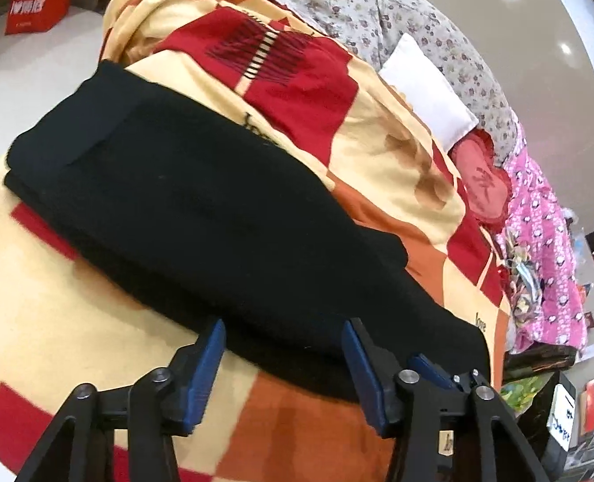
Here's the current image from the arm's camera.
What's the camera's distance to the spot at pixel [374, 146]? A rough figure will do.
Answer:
0.33 m
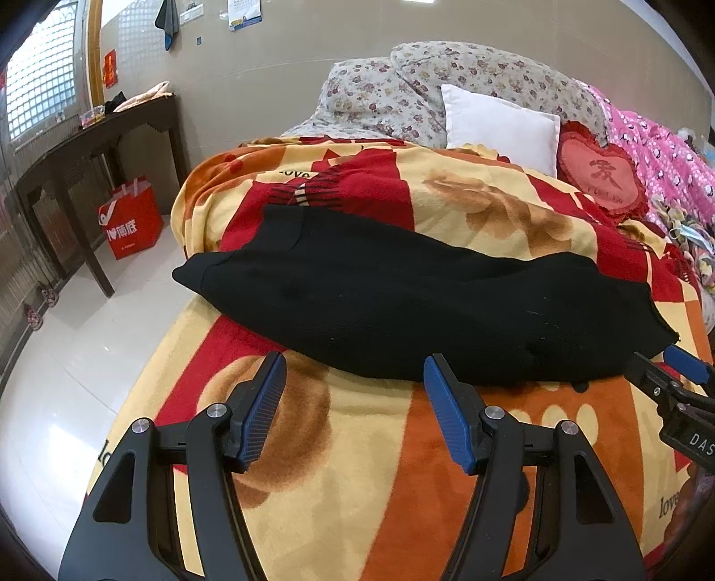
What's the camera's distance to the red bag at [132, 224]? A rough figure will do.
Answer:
1.07 m
